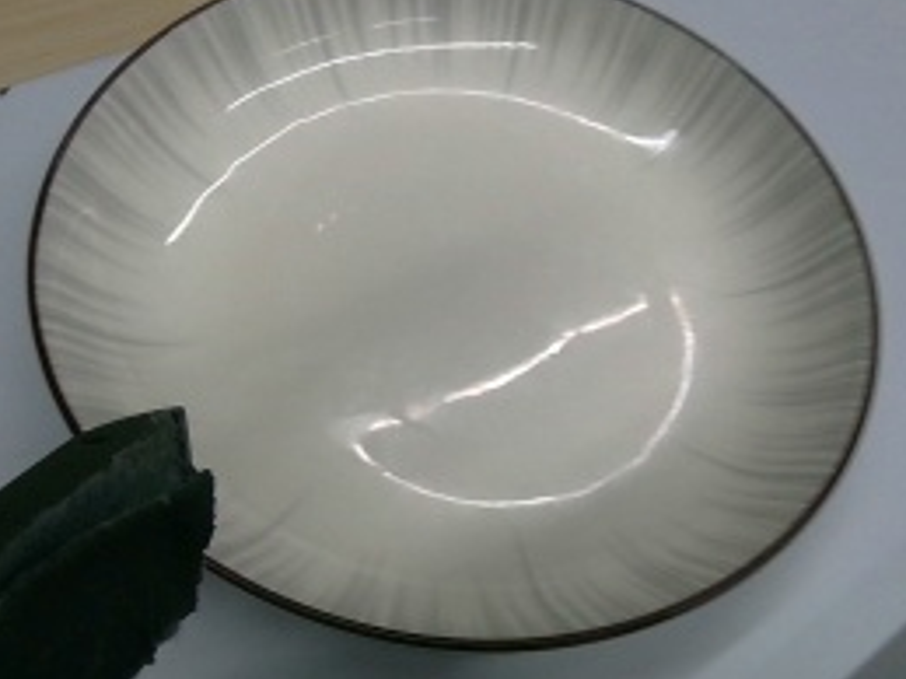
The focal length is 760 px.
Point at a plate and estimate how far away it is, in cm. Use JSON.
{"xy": [446, 236], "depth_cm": 20.2}
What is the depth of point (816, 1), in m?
0.29
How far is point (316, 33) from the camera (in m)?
0.20
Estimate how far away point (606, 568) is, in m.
0.15
